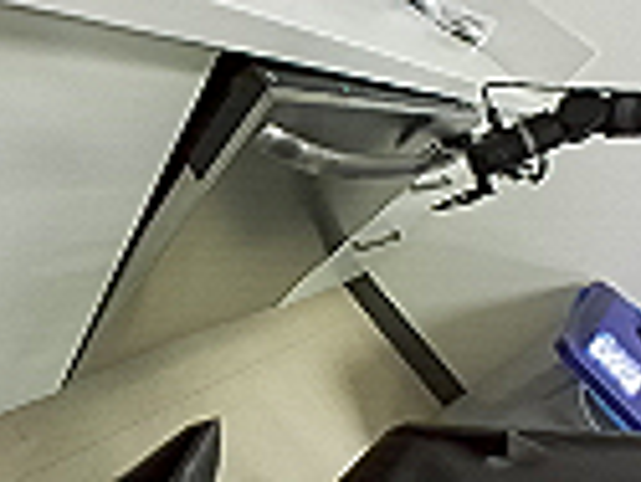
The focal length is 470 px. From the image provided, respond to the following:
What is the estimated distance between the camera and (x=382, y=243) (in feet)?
4.71

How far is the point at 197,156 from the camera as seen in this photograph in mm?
514

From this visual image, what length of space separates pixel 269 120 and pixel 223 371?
0.88 meters

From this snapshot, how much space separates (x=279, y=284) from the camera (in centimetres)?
117.6

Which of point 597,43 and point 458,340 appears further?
point 458,340

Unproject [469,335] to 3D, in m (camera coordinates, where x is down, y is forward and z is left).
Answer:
(0.306, 1.546, -0.475)

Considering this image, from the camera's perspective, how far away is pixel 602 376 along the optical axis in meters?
0.87

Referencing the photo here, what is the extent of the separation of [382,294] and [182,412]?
86.3cm

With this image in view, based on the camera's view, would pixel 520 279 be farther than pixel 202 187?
Yes

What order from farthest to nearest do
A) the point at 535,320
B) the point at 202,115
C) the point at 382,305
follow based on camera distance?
the point at 382,305 → the point at 535,320 → the point at 202,115

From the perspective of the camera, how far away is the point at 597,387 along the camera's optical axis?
34.01 inches

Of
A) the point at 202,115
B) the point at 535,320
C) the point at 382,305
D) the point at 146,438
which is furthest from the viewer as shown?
the point at 382,305

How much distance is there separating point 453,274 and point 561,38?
0.71 metres

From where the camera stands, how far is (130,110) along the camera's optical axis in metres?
0.42

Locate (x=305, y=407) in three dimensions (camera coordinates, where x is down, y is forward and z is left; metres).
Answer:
(0.463, 1.293, 0.044)

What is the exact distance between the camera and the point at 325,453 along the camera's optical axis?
122.8 centimetres

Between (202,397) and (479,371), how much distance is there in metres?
0.91

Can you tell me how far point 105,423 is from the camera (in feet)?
3.13

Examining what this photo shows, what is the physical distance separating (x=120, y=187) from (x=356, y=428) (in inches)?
42.67

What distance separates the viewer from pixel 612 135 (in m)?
0.77

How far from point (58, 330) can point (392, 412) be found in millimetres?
1067

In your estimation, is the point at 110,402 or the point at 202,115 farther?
the point at 110,402

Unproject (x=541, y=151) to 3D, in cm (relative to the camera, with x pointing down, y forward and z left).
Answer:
(-14.3, 77.4, -34.9)
